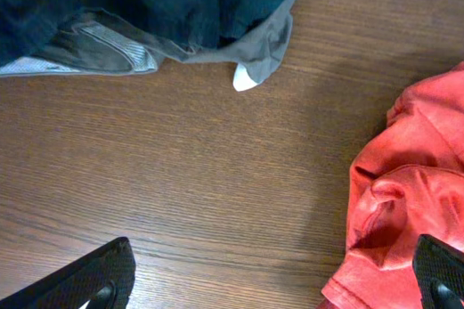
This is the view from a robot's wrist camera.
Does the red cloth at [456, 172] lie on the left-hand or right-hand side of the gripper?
Right.
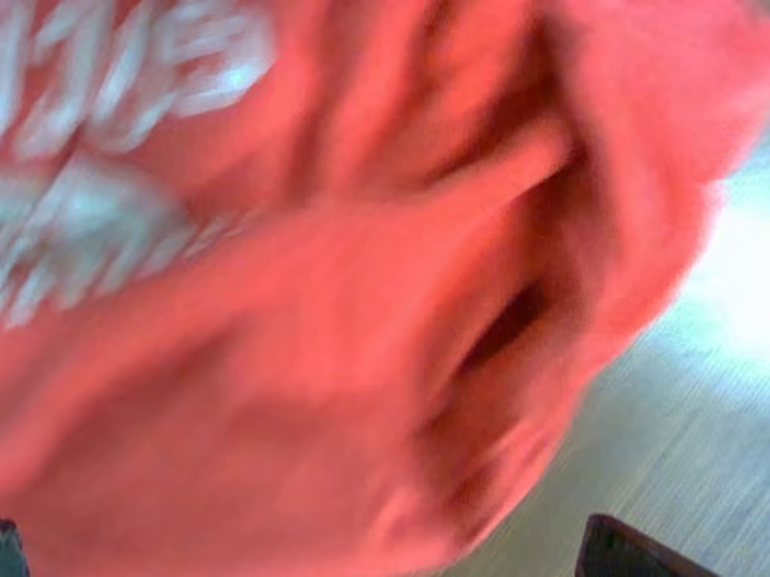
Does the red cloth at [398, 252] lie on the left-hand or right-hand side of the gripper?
Right.
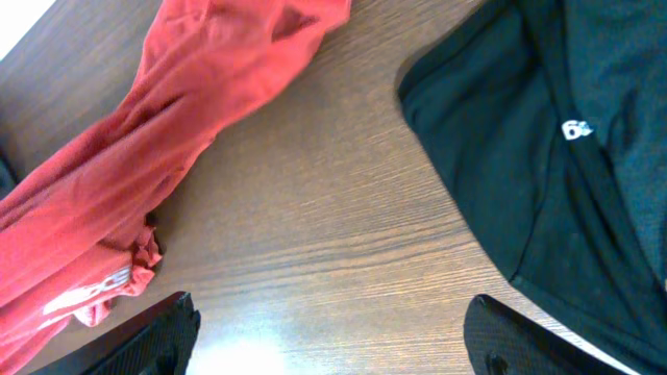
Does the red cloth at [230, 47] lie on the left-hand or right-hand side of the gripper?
Left.
